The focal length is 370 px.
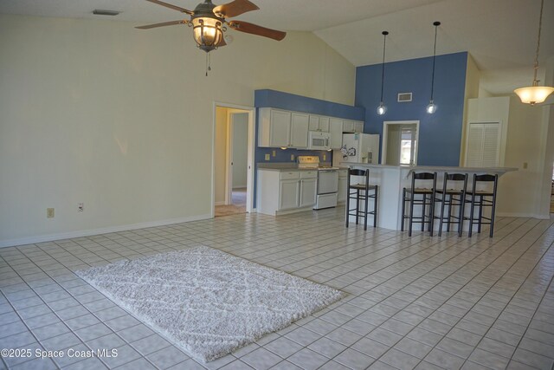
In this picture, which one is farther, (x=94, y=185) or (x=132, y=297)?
(x=94, y=185)

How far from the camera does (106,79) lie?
16.4ft

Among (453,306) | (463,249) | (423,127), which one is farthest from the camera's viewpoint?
(423,127)

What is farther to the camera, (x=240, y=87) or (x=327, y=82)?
(x=327, y=82)

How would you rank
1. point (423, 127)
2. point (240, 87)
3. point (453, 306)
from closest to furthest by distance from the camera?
point (453, 306) < point (240, 87) < point (423, 127)

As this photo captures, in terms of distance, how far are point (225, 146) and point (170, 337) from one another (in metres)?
5.88

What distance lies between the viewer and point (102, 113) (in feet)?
16.4

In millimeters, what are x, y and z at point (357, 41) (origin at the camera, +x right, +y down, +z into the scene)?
(1856, -3295, 8383)

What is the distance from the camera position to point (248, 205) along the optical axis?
287 inches

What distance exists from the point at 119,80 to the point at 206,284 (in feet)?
11.1

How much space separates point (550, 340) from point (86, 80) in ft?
18.2

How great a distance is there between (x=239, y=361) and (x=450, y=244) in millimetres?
4016

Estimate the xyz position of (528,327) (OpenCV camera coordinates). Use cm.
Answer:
(189, 107, 274)

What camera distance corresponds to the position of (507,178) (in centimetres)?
786

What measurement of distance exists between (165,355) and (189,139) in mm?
4288

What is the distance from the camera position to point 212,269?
146 inches

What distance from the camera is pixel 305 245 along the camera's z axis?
488 cm

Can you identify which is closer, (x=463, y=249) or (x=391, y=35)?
(x=463, y=249)

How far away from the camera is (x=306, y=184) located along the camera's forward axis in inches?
296

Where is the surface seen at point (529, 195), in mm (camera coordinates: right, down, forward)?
(5327, 219, 7719)

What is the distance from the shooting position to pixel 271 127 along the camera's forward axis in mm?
7062

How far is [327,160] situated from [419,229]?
11.3ft

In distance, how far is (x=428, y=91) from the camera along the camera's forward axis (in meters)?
8.47
